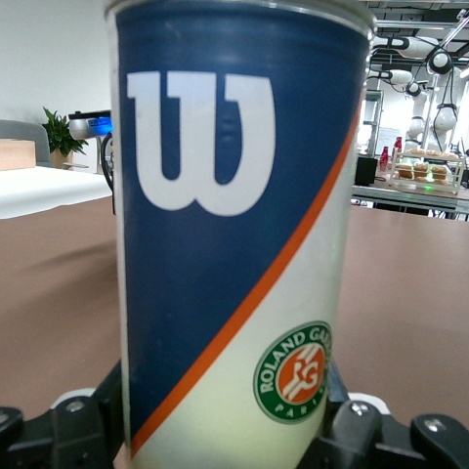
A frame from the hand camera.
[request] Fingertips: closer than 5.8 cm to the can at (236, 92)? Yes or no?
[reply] No
